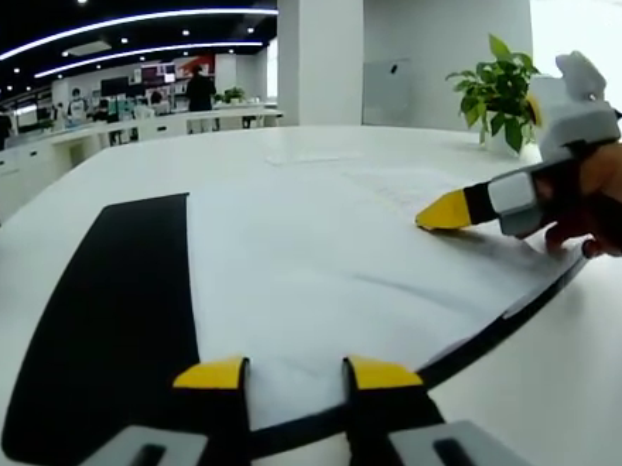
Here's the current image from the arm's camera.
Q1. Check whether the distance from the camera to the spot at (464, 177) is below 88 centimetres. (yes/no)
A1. yes

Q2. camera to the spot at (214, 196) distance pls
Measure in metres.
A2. Maybe 0.325 metres.

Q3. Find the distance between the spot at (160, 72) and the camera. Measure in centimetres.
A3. It's 393.8 centimetres away.

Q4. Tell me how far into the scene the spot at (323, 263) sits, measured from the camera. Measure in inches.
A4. Maybe 7.8 inches.

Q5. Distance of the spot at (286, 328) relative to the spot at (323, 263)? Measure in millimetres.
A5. Estimated: 64 millimetres.

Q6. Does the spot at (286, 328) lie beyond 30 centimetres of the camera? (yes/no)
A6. no

